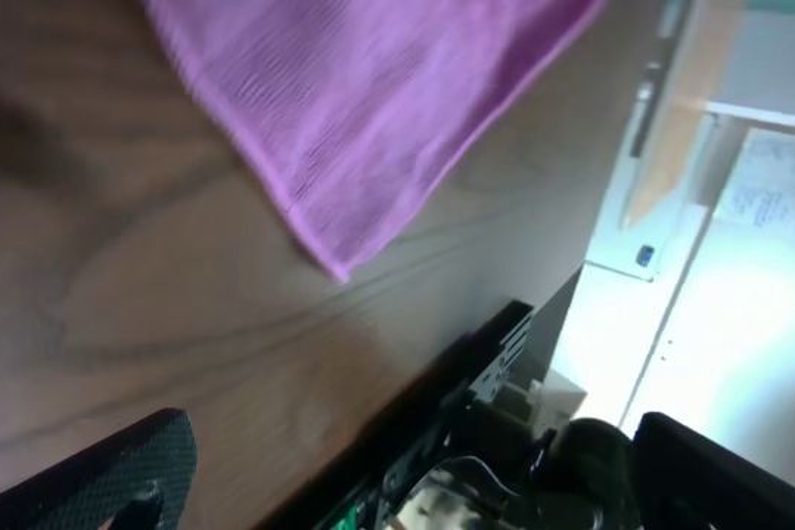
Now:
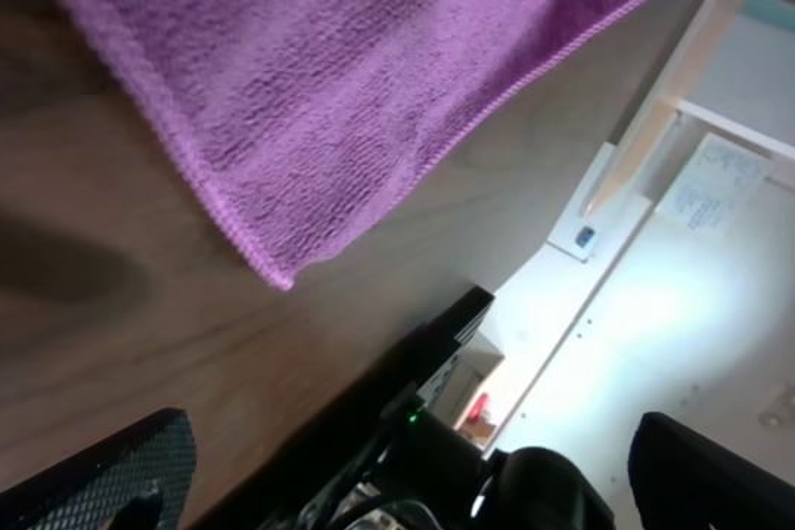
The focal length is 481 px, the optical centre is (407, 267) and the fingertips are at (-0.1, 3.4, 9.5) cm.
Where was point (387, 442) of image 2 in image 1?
[449, 427]
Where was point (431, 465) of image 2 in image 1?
[490, 445]
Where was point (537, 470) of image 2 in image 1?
[584, 431]
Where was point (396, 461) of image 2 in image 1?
[459, 443]
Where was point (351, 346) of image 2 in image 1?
[405, 344]
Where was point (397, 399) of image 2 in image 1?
[453, 392]
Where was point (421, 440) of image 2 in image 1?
[479, 426]
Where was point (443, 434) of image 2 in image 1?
[497, 419]
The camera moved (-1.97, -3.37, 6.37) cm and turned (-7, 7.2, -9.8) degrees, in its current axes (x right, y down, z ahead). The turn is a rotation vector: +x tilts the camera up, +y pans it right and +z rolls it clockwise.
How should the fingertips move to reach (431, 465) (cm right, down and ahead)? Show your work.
Match in image 1: (490, 445)
Lens distortion: small
Without the rotation = (490, 445) rotated by (7, -7.2, 9.8) degrees = (402, 385)
Shift in y = 385 − 465 = -80 px
Pixels from centre = 385 − 267 = 118 px
Depth = (focal length × move down − pixels from centre × move ahead) ÷ shift = (481 × (-3.37) − 118 × 6.37) ÷ (-80) = (-1620.97 − 751.66) ÷ (-80) = -2372.63 ÷ (-80) = 29.7 cm
Right of the camera = (x − centre x) × depth ÷ focal length = (431 − 407) × 29.7 ÷ 481 = 1.5 cm
Down from the camera = (y − centre y) × depth ÷ focal length = (465 − 267) × 29.7 ÷ 481 = 12.2 cm
From the fingertips = (right, down, depth) − fingertips = (1.5, 12.2, 29.7) − (-0.1, 3.4, 9.5) = (1.6, 8.8, 20.2) cm
Between the fingers? no
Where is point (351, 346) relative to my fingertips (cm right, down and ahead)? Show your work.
Match in image 1: (405, 344)
Lens distortion: small
Without the rotation = (405, 344) rotated by (7, -7.2, 9.8) degrees = (337, 279)
Shift in y = 279 − 346 = -67 px
Pixels from centre = 279 − 267 = 12 px
Depth = (focal length × move down − pixels from centre × move ahead) ÷ shift = (481 × (-3.37) − 12 × 6.37) ÷ (-67) = (-1620.97 − 76.44) ÷ (-67) = -1697.41 ÷ (-67) = 25.3 cm
Right of the camera = (x − centre x) × depth ÷ focal length = (351 − 407) × 25.3 ÷ 481 = -2.9 cm
Down from the camera = (y − centre y) × depth ÷ focal length = (346 − 267) × 25.3 ÷ 481 = 4.2 cm
From the fingertips = (right, down, depth) − fingertips = (-2.9, 4.2, 25.3) − (-0.1, 3.4, 9.5) = (-2.8, 0.8, 15.8) cm
Between the fingers? no
